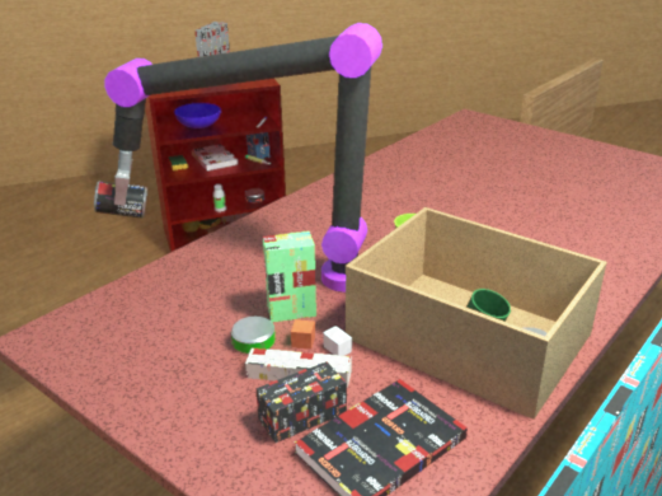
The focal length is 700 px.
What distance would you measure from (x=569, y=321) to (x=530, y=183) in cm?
89.9

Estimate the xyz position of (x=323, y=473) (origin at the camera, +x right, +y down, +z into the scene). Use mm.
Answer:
(-12, 351, 1087)

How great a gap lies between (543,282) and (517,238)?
10.6 cm

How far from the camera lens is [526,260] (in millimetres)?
1411

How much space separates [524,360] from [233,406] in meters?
0.51

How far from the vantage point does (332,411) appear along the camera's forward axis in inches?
47.05

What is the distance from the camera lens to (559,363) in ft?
4.03

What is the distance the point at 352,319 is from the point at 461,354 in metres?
0.24

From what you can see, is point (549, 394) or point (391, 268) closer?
point (549, 394)

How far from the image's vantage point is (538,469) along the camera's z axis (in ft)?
6.72

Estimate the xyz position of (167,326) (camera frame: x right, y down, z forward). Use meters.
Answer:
(-0.335, 0.160, 1.447)

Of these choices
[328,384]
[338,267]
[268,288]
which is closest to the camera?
[328,384]

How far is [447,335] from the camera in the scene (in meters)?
1.23

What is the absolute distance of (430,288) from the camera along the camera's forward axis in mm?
1548

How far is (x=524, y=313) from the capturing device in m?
1.46

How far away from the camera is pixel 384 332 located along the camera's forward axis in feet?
4.35

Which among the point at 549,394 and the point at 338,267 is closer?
the point at 549,394
